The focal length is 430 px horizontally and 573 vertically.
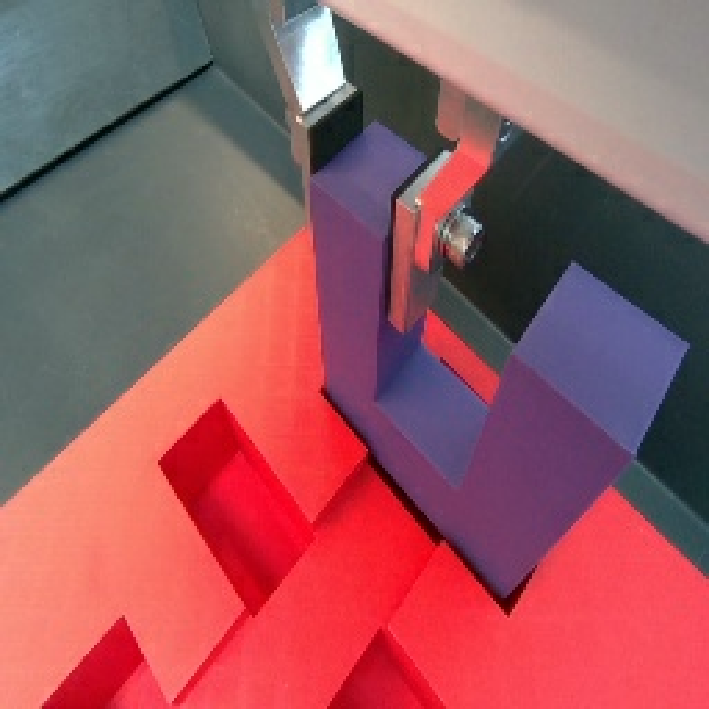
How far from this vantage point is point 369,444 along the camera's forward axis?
199mm

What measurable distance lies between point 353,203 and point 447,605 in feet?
0.381

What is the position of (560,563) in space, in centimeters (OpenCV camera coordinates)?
(8.5, 6.2, 16.9)

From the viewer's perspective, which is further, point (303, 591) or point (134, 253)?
point (134, 253)

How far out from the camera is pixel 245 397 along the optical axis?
7.84 inches

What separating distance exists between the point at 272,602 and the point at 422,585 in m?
0.059

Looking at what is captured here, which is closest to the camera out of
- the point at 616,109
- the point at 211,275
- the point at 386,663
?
the point at 616,109

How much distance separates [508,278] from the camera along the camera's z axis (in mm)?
264

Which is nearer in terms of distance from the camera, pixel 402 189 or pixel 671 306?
pixel 402 189

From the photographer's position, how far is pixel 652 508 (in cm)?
23.4

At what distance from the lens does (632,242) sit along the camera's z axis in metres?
0.213

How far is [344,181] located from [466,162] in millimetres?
38

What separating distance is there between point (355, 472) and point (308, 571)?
37 mm

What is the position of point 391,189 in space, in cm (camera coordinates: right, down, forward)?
(1.3, -3.7, 12.8)

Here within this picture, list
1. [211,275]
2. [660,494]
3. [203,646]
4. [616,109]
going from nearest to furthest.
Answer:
[616,109] → [203,646] → [660,494] → [211,275]

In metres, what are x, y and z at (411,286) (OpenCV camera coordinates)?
(0.019, -0.015, 0.129)

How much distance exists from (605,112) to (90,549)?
196mm

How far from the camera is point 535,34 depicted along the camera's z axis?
65 mm

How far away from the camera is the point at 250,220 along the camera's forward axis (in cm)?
31.7

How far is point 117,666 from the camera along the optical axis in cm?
17.8

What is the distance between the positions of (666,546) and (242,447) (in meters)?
0.193

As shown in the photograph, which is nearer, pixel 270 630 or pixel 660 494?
pixel 270 630

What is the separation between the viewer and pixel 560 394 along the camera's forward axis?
9.9 centimetres
